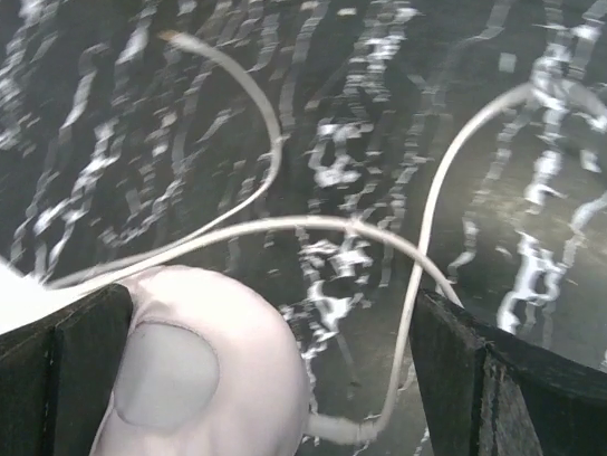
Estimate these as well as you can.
From where the picture was taken, point (70, 200) is about 39 cm away.
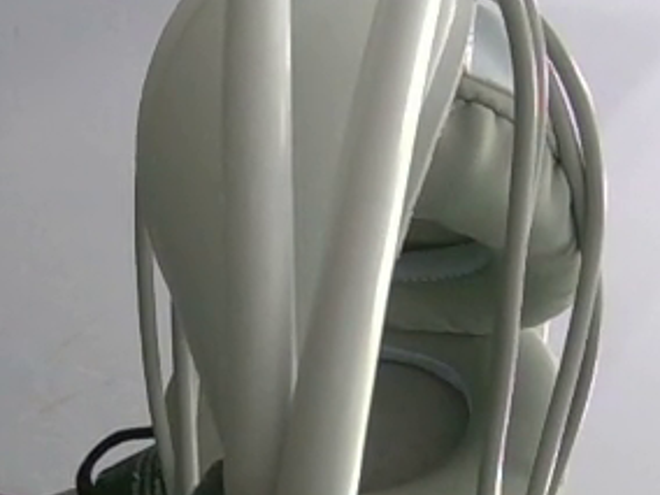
From where the picture was taken, point (131, 384) is about 81 cm away.
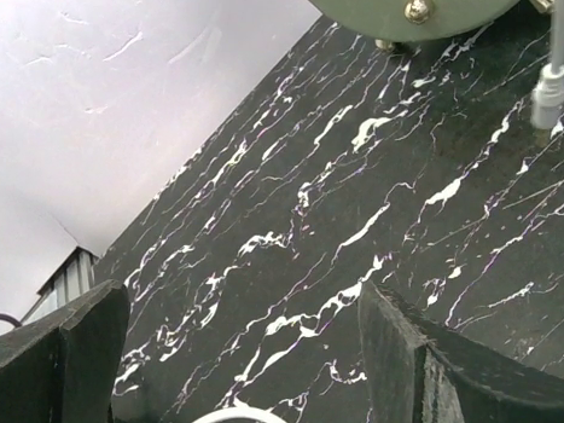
From where the picture was taken, point (153, 403) is about 45 cm away.
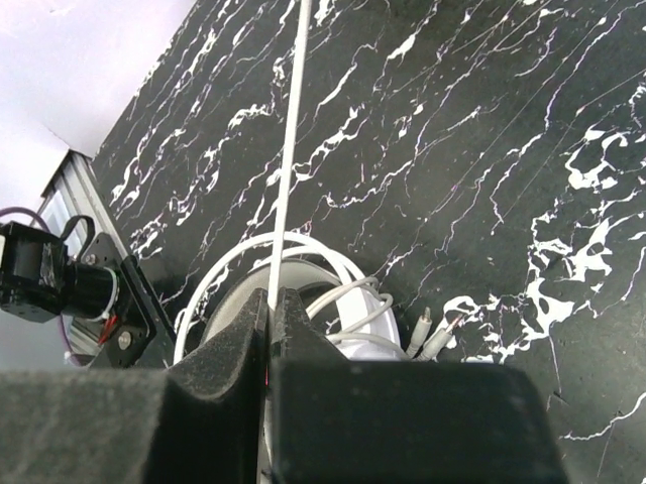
From where the picture was taken, point (126, 215) is about 55 cm away.
